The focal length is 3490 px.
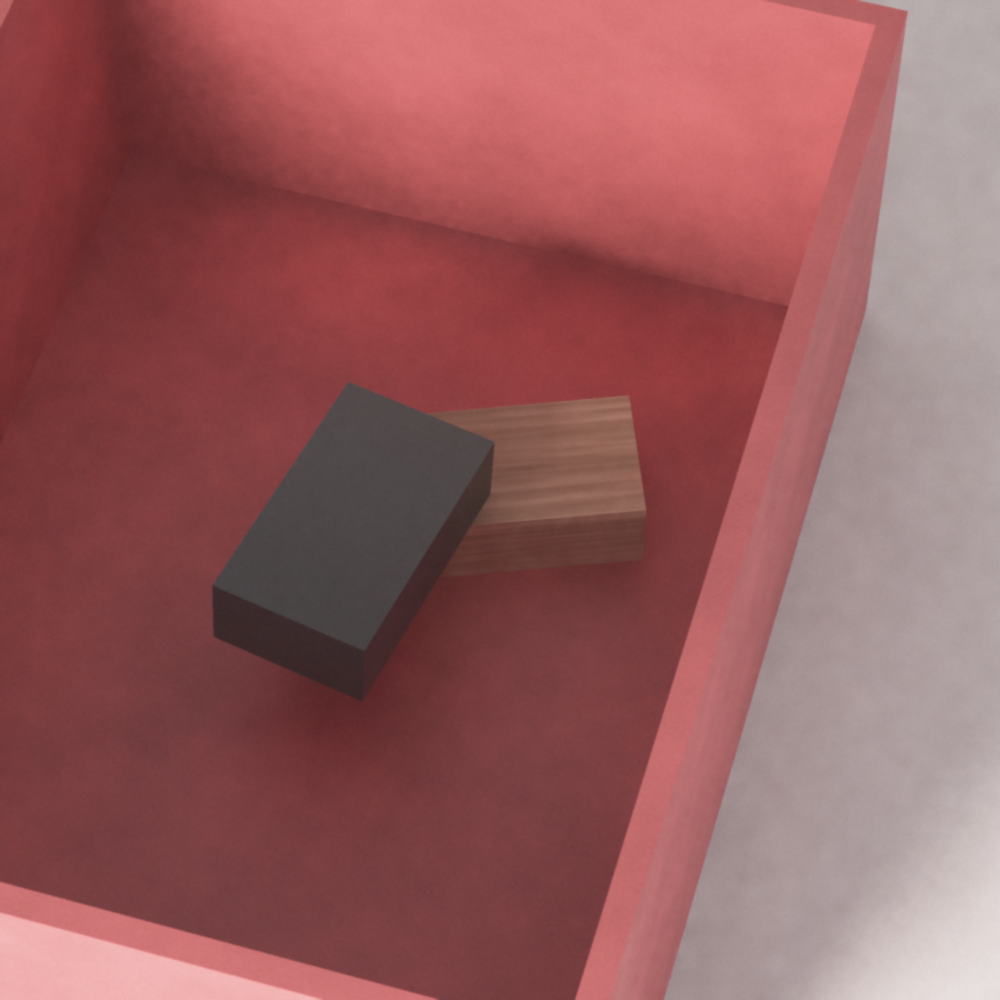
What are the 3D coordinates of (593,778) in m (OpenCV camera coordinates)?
(0.032, 0.096, 1.205)

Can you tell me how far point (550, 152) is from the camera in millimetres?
1278

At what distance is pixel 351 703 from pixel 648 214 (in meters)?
0.218

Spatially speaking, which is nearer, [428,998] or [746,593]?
[428,998]

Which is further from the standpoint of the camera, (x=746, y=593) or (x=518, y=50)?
(x=518, y=50)

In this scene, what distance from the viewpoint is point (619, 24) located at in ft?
3.963

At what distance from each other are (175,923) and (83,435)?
0.203 metres

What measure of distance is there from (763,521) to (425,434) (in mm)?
156

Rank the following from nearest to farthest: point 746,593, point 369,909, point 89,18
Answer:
point 746,593, point 369,909, point 89,18

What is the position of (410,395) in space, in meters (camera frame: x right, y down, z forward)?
(-0.033, -0.039, 1.292)

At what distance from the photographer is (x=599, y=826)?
1.195 metres

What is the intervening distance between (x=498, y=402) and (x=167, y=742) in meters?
0.183

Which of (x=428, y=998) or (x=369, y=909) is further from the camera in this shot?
(x=369, y=909)

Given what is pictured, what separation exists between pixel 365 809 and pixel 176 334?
0.703ft

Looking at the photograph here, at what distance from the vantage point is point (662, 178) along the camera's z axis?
1272mm

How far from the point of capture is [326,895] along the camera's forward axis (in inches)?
46.49

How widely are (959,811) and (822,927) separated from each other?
0.217ft

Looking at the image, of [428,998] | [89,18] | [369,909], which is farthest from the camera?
[89,18]

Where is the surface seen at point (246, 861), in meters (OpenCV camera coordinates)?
(-0.086, 0.123, 1.188)

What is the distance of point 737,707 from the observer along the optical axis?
117.2 cm

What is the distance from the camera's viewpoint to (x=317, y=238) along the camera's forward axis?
1.332m

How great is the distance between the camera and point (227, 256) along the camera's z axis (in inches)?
52.27

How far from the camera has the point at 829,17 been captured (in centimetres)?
117.4
